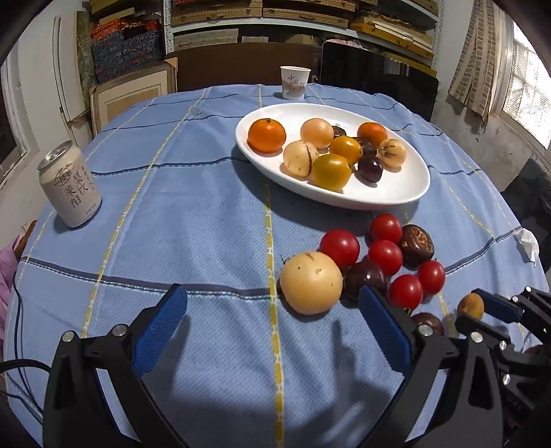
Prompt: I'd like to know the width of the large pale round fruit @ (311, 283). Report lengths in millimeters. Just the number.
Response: 40

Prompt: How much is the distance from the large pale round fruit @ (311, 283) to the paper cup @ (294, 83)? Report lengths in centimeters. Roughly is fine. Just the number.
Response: 47

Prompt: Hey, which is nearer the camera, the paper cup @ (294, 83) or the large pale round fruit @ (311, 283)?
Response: large pale round fruit

